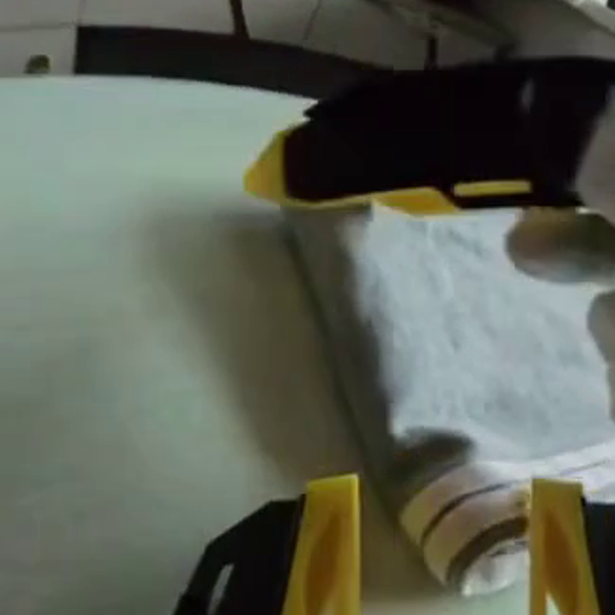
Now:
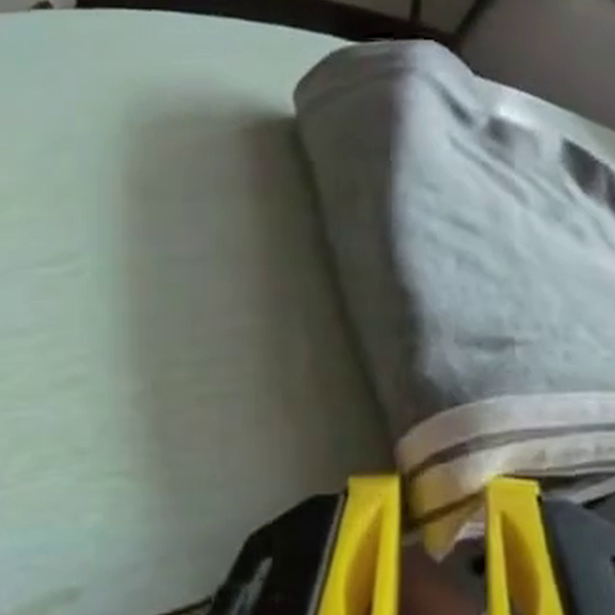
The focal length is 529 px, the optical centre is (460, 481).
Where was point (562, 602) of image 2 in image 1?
moved
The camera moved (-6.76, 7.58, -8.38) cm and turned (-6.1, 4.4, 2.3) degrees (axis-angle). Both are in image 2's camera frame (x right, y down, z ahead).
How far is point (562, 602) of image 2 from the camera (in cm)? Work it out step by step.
Same point in image 1: it moved, so can't triangulate
Depth by eye ≈ 8.7 cm
